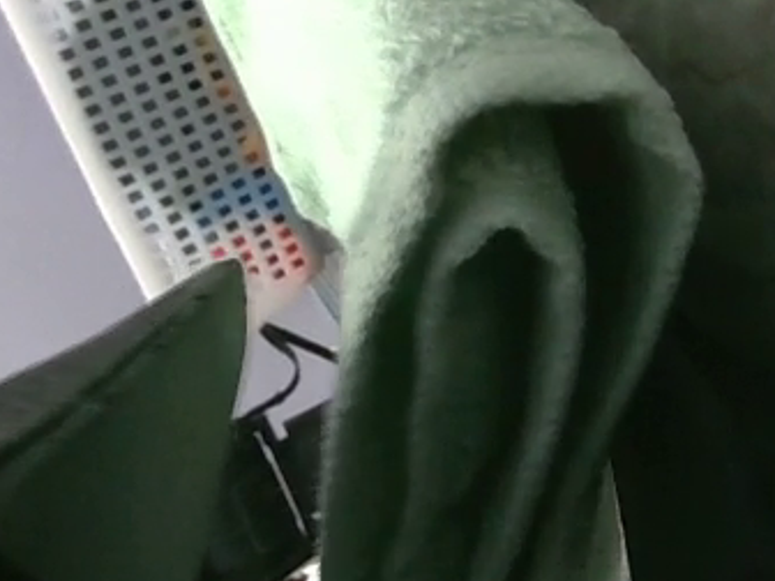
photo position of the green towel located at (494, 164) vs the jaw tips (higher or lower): higher
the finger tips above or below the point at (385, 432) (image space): above
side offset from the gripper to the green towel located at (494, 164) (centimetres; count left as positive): -1
